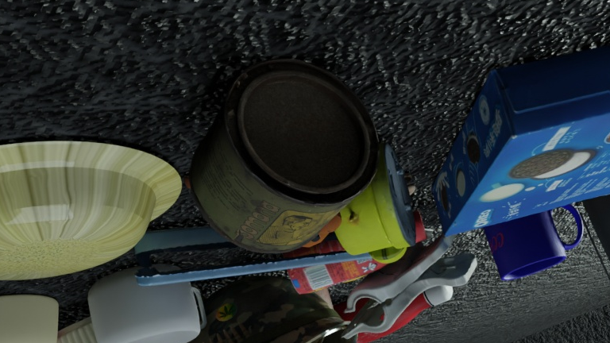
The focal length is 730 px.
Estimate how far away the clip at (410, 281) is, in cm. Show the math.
Edge pixels: (344, 331), (477, 264)
Real span: about 15.3 cm
Span in pixels = sqrt((477 - 344)^2 + (331 - 264)^2) = 149 px
Depth = focal length * real span / span in pixels = 730 * 15.3 / 149 = 75.0 cm
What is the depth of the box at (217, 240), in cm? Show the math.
Edge pixels: (137, 279), (368, 254)
Real span: about 20.1 cm
Span in pixels = sqrt((368 - 137)^2 + (279 - 254)^2) = 232 px
Depth = focal length * real span / span in pixels = 730 * 20.1 / 232 = 63.2 cm
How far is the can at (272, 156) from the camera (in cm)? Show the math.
Edge pixels: (346, 85), (209, 224)
Real span: about 11.3 cm
Span in pixels = sqrt((346 - 209)^2 + (224 - 85)^2) = 195 px
Depth = focal length * real span / span in pixels = 730 * 11.3 / 195 = 42.3 cm
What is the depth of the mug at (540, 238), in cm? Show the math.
Edge pixels: (492, 255), (583, 230)
Real span: about 11.0 cm
Span in pixels = sqrt((583 - 492)^2 + (255 - 230)^2) = 94 px
Depth = focal length * real span / span in pixels = 730 * 11.0 / 94 = 85.4 cm
